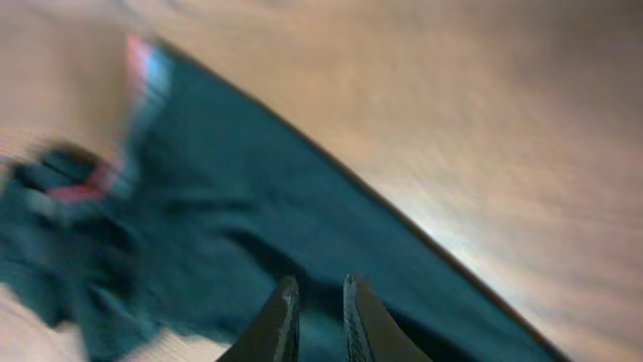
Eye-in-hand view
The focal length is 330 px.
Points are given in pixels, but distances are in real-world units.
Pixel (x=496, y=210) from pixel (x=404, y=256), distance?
Straight line: 68 mm.
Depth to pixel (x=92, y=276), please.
It's roughly 350 mm from the lens.
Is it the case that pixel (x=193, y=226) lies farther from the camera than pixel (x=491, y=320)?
yes
